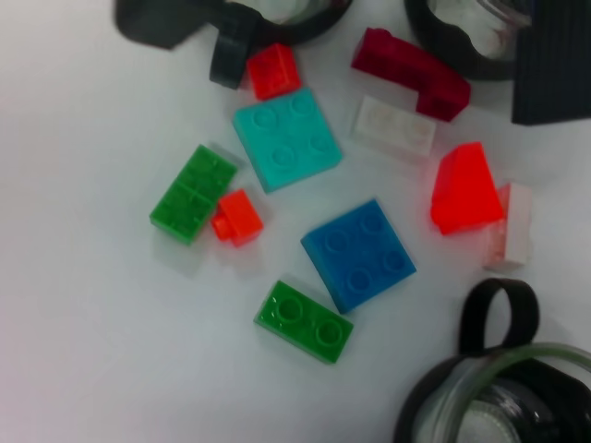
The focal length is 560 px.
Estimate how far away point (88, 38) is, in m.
0.209
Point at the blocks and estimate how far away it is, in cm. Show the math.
Pixel: (360, 255)
Edges: (337, 217), (379, 293)
Span in pixels = sqrt((379 - 337)**2 + (293 - 217)**2) = 87 px
True span ~ 3.2 cm
Distance from the camera = focal length * true span / span in pixels = 560 * 3.2 / 87 = 20.6 cm
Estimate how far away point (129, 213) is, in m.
0.198
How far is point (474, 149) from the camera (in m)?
0.217
